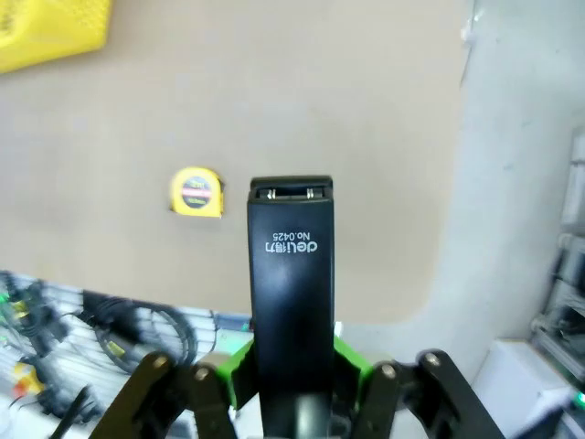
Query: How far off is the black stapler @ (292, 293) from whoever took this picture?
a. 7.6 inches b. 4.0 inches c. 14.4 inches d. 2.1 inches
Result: b
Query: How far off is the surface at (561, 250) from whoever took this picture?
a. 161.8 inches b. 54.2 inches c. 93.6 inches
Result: b
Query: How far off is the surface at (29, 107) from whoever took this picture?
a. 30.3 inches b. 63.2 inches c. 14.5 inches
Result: c
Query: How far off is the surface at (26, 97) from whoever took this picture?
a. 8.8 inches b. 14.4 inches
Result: b
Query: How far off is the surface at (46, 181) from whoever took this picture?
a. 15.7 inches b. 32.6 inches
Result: a
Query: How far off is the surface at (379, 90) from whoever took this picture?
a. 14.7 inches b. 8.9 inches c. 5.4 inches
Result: a
